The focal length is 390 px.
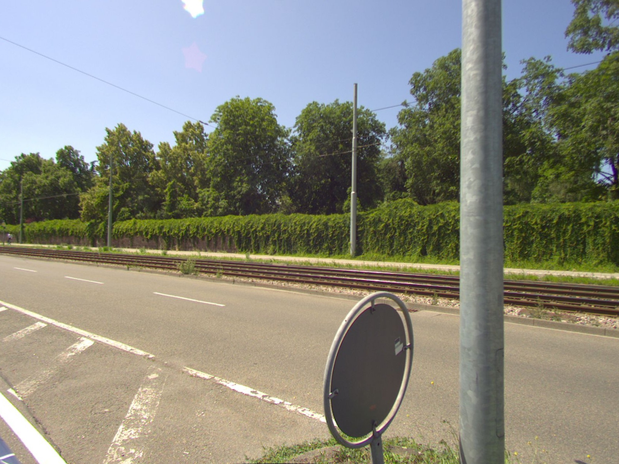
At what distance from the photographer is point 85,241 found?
47.3m

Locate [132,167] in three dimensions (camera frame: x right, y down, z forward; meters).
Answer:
(-22.99, -8.18, 48.59)

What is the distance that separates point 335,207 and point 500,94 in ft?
111

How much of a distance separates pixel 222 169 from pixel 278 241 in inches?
421

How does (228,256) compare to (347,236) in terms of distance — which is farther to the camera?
(228,256)

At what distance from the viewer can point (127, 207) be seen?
4443 centimetres

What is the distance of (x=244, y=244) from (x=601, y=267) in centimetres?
2134

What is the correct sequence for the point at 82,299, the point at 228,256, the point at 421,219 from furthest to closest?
the point at 228,256
the point at 421,219
the point at 82,299

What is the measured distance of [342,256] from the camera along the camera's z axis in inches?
945

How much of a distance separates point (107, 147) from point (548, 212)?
4852 cm

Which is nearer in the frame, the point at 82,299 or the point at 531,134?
the point at 82,299

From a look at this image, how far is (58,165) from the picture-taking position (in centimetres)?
7151

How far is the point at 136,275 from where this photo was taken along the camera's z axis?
15223 mm

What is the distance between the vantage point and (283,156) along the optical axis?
35.1 meters

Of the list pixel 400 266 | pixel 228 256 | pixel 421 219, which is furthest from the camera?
pixel 228 256

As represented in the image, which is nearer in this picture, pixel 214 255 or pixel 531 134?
pixel 531 134

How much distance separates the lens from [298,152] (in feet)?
111

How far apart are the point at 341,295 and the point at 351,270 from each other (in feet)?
26.6

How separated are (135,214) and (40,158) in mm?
43143

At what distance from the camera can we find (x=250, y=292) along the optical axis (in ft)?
35.2

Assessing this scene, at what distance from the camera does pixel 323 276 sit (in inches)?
628

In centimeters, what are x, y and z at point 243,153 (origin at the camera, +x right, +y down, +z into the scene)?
(-604, -692, 3455)

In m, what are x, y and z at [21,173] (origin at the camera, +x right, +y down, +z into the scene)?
(-54.67, -10.85, 69.37)
